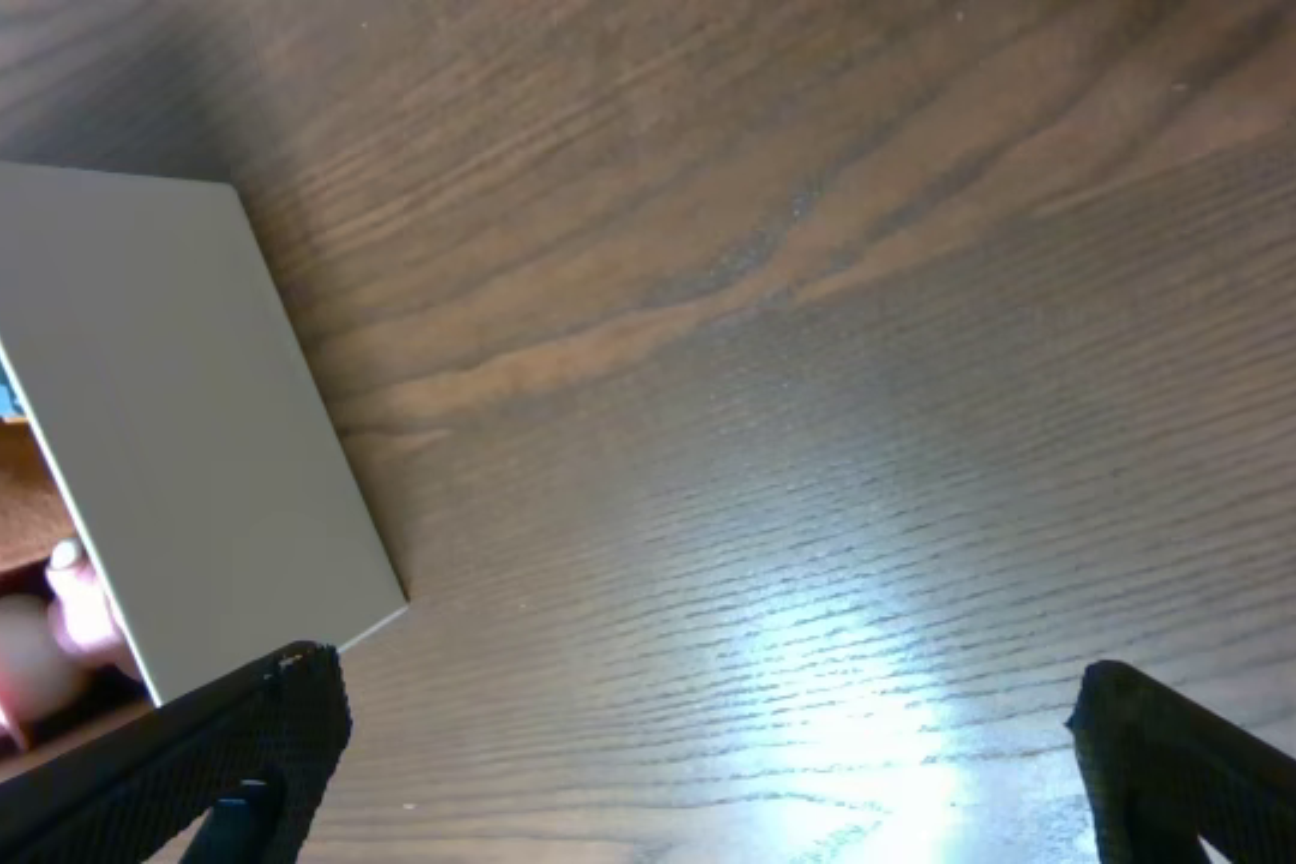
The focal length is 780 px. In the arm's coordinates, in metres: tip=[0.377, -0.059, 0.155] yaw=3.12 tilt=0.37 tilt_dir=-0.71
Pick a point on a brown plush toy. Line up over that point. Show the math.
Brown plush toy: pixel (3, 507)
Spot straight below the gripper: (856, 442)
Error right in the image ≈ -0.317 m
Error up in the image ≈ -0.038 m
Image right, in the arm's axes = (cos(yaw), sin(yaw)) = (cos(3.12), sin(3.12)) = (-1.000, 0.022)
Image up, in the arm's axes = (-sin(yaw), cos(yaw)) = (-0.022, -1.000)
Move = error right · image right + error up · image up = -0.317 · (-1.000, 0.022) + (-0.038) · (-0.022, -1.000) = (0.318, 0.031) m
New position = tip + move = (0.377, -0.059) + (0.318, 0.031) = (0.695, -0.028) m
Distance to move = √(0.318² + 0.031²) = 0.320 m
Already lined up (within 0.02 m)? 0.320 ≥ 0.02, so no
